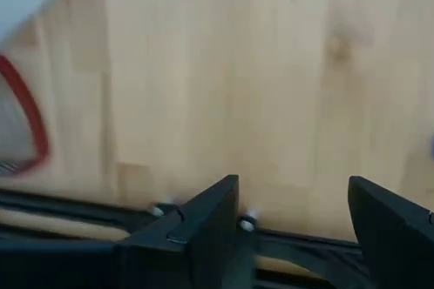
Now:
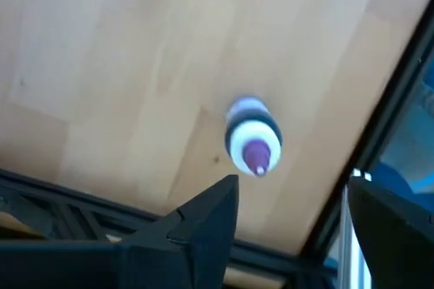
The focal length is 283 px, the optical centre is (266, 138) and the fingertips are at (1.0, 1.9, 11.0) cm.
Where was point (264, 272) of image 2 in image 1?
out of view
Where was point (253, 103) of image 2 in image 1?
out of view
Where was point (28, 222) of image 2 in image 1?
[309, 267]
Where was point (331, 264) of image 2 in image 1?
out of view
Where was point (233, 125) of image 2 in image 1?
out of view
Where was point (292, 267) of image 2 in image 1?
out of view
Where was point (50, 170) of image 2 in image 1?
[303, 225]
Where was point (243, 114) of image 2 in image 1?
out of view
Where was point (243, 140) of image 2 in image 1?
out of view
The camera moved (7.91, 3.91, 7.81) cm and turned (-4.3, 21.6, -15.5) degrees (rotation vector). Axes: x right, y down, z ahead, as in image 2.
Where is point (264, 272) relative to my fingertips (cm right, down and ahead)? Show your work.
Match in image 1: out of view, so can't triangulate
Depth by eye: about 27.1 cm
Right of the camera: about -0.2 cm
Down from the camera: about 13.0 cm
From the fingertips = (right, down, depth) - fingertips = (-0.2, 13.0, 27.1) - (1.0, 1.9, 11.0) = (-1.2, 11.1, 16.1) cm
Between the fingers? no
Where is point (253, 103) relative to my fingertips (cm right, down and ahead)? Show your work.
Match in image 1: out of view, so can't triangulate
Depth by eye: about 21.3 cm
Right of the camera = (x - centre x) * depth / focal length = (253 - 266) * 21.3 / 283 = -1.0 cm
Down from the camera = (y - centre y) * depth / focal length = (103 - 138) * 21.3 / 283 = -2.6 cm
From the fingertips = (right, down, depth) - fingertips = (-1.0, -2.6, 21.3) - (1.0, 1.9, 11.0) = (-2.0, -4.5, 10.3) cm
Between the fingers? no
